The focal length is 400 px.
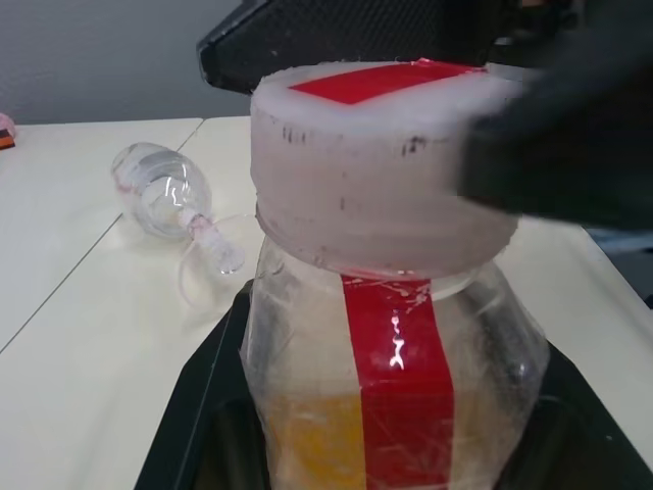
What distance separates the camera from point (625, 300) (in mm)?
254

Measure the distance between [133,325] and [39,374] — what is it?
0.178 feet

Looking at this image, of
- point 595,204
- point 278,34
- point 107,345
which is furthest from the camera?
point 107,345

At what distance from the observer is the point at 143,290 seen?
279 millimetres

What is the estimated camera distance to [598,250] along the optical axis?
0.959ft

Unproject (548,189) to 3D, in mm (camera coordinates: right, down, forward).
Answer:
(30, -8, 55)

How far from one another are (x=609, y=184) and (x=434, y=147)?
0.076ft

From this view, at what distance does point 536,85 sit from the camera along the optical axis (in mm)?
52

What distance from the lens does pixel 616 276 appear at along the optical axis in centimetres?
27.2

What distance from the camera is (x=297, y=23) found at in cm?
7.2

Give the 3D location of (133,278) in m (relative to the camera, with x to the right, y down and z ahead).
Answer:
(-0.140, 0.022, 0.290)

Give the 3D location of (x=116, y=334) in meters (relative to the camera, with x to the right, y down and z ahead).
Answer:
(-0.130, 0.054, 0.248)

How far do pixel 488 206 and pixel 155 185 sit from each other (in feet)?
0.93

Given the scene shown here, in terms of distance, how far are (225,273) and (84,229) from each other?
165mm

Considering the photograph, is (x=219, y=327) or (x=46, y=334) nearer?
(x=219, y=327)

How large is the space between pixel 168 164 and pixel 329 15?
0.26 m

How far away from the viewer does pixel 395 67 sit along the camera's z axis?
7.0cm

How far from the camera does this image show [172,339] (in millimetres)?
241

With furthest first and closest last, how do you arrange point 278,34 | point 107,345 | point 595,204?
point 107,345
point 278,34
point 595,204

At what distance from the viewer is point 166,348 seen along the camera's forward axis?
9.30 inches

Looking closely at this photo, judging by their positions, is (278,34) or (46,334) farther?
(46,334)

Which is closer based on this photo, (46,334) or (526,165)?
(526,165)
